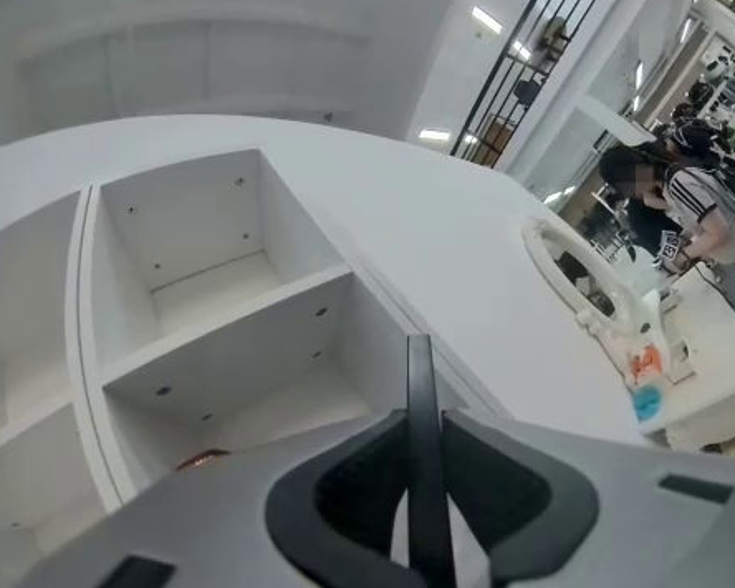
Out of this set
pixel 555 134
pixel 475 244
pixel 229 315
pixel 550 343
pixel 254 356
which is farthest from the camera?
pixel 555 134

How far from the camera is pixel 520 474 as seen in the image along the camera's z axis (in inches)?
2.17

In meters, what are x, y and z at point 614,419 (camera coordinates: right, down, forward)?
(0.718, 0.393, 0.473)

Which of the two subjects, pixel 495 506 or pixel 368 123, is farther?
pixel 368 123

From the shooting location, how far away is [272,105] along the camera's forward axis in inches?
122.73

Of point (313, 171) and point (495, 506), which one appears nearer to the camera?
point (495, 506)

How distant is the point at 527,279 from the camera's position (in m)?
0.78

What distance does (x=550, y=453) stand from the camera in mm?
54

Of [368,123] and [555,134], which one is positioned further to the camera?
[368,123]

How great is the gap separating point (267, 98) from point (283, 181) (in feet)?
12.91

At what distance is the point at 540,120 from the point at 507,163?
75.8 centimetres

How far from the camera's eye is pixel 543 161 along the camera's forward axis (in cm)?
277.3

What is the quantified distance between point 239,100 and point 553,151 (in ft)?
14.64

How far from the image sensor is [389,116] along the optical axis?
12.558ft

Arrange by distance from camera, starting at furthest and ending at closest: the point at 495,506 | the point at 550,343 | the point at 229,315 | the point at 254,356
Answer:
1. the point at 550,343
2. the point at 254,356
3. the point at 229,315
4. the point at 495,506

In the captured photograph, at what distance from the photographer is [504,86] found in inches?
110.43

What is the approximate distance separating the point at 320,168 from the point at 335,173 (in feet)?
0.19

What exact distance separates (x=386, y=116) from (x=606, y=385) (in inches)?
186.00

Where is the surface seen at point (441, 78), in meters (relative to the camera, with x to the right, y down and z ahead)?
(1.030, -3.569, 3.244)

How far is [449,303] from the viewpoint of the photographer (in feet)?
1.98

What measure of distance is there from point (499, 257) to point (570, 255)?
668 millimetres

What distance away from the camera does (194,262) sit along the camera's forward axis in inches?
18.43

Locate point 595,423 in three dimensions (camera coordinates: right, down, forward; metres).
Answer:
(0.598, 0.364, 0.457)
